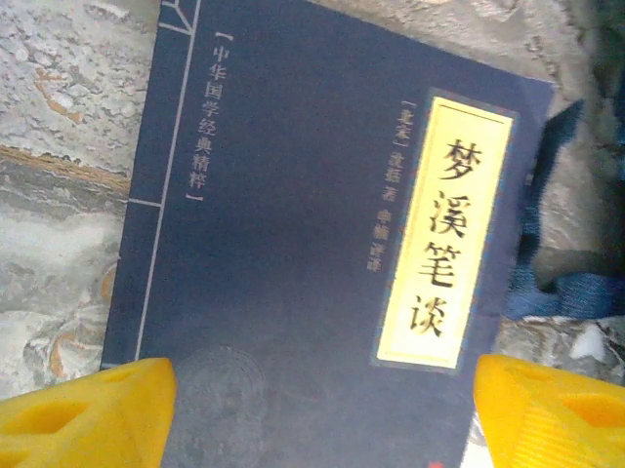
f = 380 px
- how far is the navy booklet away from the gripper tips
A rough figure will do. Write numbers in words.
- four centimetres
